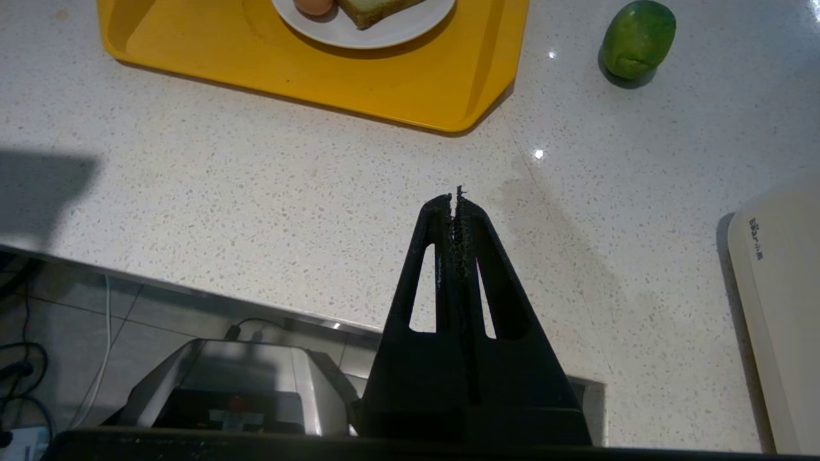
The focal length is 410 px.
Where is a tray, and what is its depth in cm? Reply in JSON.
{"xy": [428, 82], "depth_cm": 41.2}
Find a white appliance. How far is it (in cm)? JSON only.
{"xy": [776, 223], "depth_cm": 29.7}
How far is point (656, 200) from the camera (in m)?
0.373
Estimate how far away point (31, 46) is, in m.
0.417
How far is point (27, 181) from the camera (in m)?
0.357
